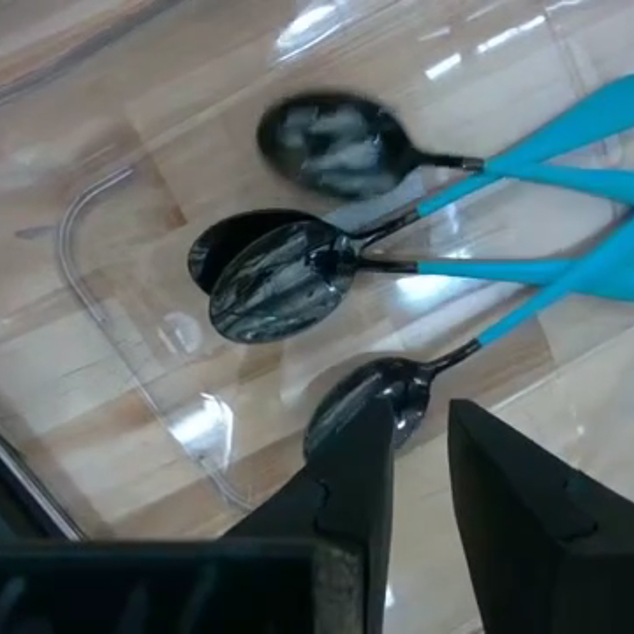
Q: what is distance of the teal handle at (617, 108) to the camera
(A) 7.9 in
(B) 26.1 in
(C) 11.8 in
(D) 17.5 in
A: (A)
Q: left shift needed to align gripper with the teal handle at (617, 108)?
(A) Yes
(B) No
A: (B)
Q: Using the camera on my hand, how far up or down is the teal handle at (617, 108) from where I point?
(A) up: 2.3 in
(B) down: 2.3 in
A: (A)
